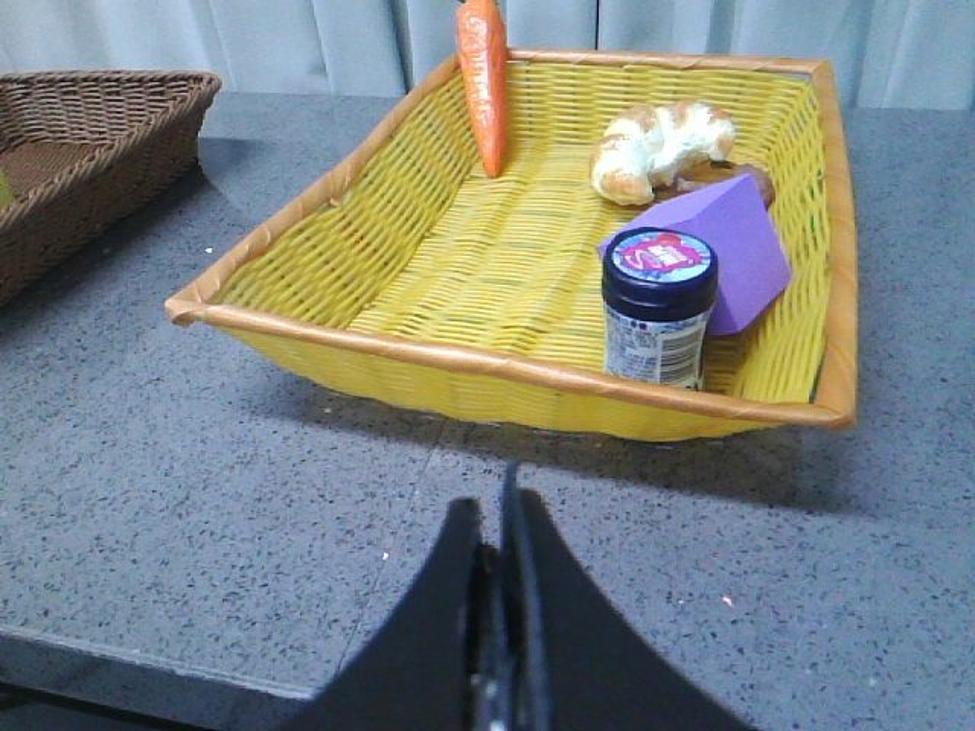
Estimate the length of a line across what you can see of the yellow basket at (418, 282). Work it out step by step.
Real size ≈ 30.1 cm
Edges: (249, 233), (855, 253)
Apparent size = √((855 − 249)² + (253 − 233)²) = 606 px
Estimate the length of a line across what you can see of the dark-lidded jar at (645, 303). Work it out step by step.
Real size ≈ 4.4 cm
Edges: (603, 297), (708, 314)
Apparent size = √((708 − 603)² + (314 − 297)²) = 106 px
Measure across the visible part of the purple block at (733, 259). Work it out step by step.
Real size ≈ 7.0 cm
Edges: (677, 196), (772, 302)
Apparent size = √((772 − 677)² + (302 − 196)²) = 142 px
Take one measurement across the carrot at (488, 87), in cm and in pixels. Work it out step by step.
Real size ≈ 3.0 cm
Edges: (465, 89), (504, 86)
Apparent size = √((504 − 465)² + (89 − 86)²) = 39 px
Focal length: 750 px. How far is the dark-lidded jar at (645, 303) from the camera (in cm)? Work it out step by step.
Distance from the camera = focal length × real size ÷ apparent size = 750 × 4.4 ÷ 106 = 31.1 cm
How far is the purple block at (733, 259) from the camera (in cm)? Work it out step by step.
Distance from the camera = focal length × real size ÷ apparent size = 750 × 7.0 ÷ 142 = 37.0 cm
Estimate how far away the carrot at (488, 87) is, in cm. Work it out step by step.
Distance from the camera = focal length × real size ÷ apparent size = 750 × 3.0 ÷ 39 = 57.7 cm
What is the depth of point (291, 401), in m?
0.39
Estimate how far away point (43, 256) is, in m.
0.49
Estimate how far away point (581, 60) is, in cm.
58.4
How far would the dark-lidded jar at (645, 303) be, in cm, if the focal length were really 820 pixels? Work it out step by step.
Distance from the camera = focal length × real size ÷ apparent size = 820 × 4.4 ÷ 106 = 34.0 cm
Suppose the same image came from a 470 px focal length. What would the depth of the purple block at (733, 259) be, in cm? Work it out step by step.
Distance from the camera = focal length × real size ÷ apparent size = 470 × 7.0 ÷ 142 = 23.2 cm
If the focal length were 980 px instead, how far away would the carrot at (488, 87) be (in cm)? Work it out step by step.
Distance from the camera = focal length × real size ÷ apparent size = 980 × 3.0 ÷ 39 = 75.4 cm
